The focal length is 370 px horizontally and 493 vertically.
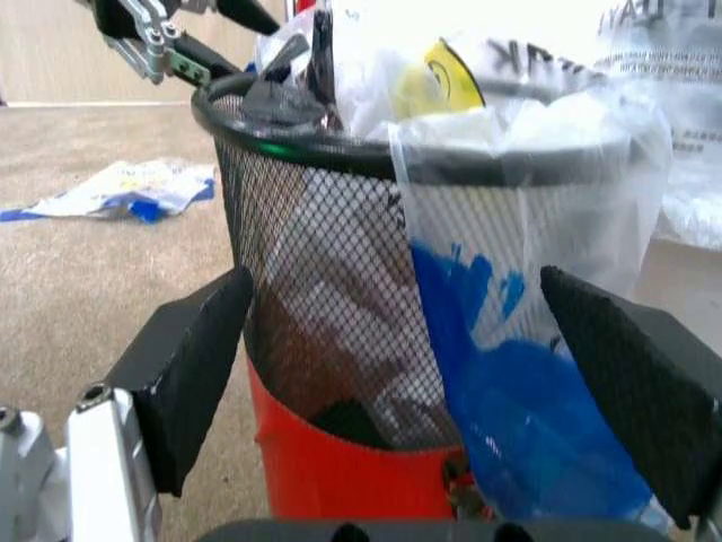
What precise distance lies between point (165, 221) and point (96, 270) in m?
0.18

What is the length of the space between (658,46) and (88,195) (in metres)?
1.03

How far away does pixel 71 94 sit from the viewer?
1688 millimetres

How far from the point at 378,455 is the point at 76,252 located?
2.349 ft

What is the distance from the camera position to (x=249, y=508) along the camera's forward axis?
0.32 meters

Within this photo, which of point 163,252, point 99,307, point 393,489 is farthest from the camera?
point 163,252

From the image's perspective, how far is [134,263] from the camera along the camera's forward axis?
641 millimetres

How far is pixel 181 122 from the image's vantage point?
1525 millimetres

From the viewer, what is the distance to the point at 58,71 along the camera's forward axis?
1.65 m

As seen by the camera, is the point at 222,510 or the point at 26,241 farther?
the point at 26,241

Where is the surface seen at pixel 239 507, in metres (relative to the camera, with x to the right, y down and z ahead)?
(-0.104, 0.157, 0.321)

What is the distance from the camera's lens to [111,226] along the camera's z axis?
74.5cm

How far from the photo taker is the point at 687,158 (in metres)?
0.25

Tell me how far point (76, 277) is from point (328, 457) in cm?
61.4

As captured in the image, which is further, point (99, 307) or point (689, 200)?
point (99, 307)

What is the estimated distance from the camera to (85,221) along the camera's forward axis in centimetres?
75.8

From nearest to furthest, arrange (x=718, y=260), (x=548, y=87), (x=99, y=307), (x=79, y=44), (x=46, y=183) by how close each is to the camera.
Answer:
(x=548, y=87) < (x=718, y=260) < (x=99, y=307) < (x=46, y=183) < (x=79, y=44)

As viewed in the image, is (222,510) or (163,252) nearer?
(222,510)

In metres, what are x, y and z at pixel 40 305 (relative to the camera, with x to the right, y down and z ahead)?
(-0.468, 0.038, 0.532)

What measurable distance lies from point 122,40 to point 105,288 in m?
0.41

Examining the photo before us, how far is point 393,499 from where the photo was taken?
18.2 centimetres

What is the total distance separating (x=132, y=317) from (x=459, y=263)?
1.767 feet

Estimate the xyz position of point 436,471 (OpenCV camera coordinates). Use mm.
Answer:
(38, 73, 176)
